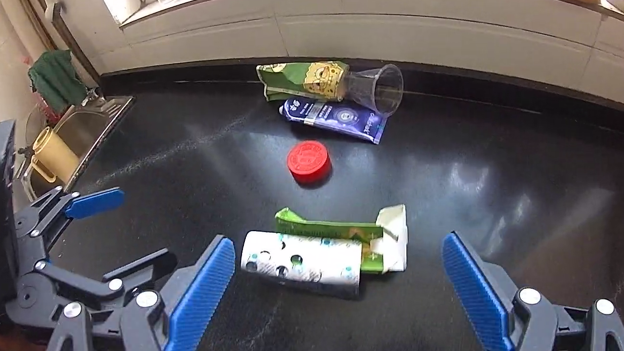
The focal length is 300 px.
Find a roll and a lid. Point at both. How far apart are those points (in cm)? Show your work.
Roll: pixel (302, 263), depth ≈ 24.7 cm
Lid: pixel (309, 157), depth ≈ 34.4 cm
Difference across the image ≈ 9.4 cm
Depth difference = 34.4 - 24.7 = 9.7 cm
Distance = sqrt(difference across the image^2 + depth difference^2) = sqrt(9.4^2 + 9.7^2) = 13.5 cm
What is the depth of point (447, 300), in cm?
23.3
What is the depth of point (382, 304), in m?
0.244
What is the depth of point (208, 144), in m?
0.417
